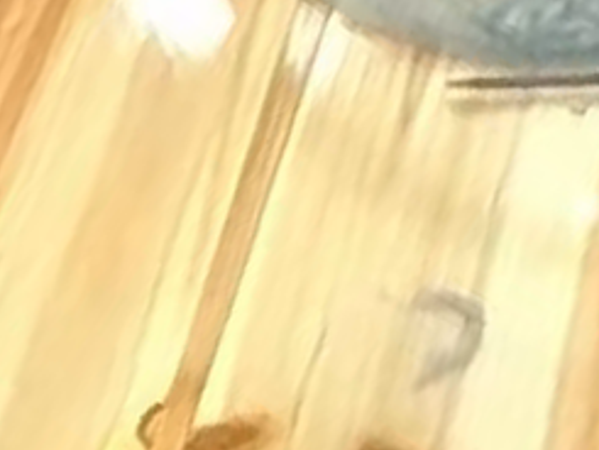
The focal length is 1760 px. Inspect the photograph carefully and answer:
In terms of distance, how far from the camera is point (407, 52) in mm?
417

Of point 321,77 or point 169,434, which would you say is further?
point 321,77

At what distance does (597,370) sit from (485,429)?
2.7cm

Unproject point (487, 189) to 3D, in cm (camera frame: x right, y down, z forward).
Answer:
(4.2, -0.8, 39.4)

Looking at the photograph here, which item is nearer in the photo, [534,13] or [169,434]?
[169,434]

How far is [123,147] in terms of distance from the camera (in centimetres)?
41.5

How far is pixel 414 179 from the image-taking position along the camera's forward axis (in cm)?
39.8

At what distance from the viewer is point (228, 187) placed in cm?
40.5

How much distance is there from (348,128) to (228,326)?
0.057 metres

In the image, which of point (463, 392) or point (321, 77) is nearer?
point (463, 392)

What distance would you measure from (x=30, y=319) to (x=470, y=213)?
0.328 ft

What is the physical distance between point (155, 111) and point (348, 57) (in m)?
0.048

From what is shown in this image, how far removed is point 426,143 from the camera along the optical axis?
40.3cm

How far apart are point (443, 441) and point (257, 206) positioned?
0.074 meters

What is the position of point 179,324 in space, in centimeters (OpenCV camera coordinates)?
(-2.6, 2.2, 38.6)

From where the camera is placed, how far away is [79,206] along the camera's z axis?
406mm

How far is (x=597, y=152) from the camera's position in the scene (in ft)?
1.301

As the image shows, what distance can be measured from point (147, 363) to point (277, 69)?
0.271 feet

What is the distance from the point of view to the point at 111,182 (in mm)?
409

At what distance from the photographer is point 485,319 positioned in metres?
0.376

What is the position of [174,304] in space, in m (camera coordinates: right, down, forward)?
(-0.027, 0.017, 0.389)
